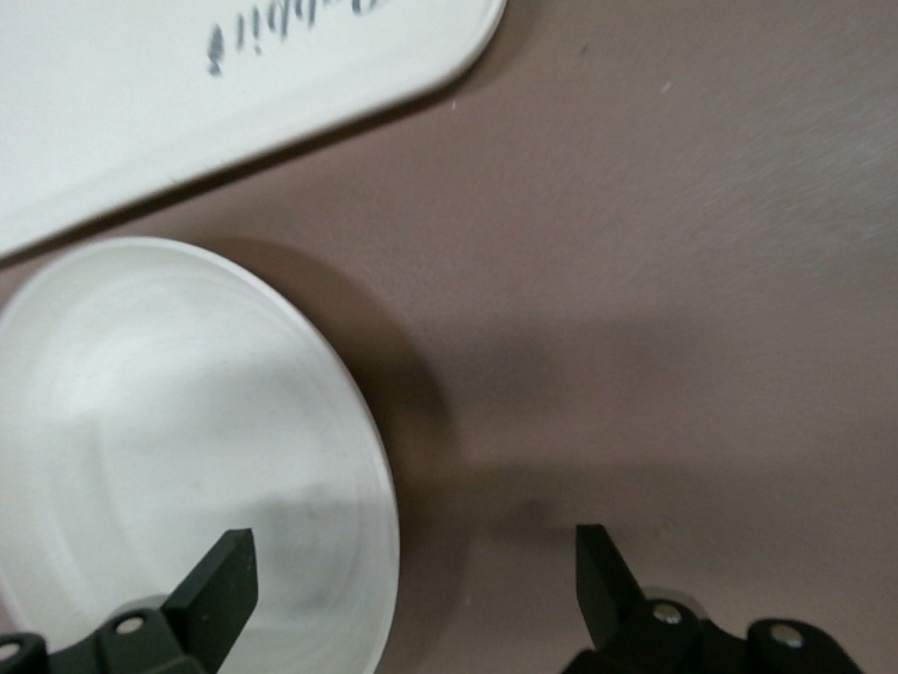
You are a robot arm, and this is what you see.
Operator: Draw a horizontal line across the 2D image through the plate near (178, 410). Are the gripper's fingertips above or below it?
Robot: below
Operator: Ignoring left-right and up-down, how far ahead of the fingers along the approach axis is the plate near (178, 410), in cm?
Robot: about 6.5 centimetres
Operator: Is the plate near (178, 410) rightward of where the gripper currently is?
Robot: nope
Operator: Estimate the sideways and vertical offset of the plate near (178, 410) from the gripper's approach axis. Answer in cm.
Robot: left: 10.2 centimetres and up: 2.3 centimetres
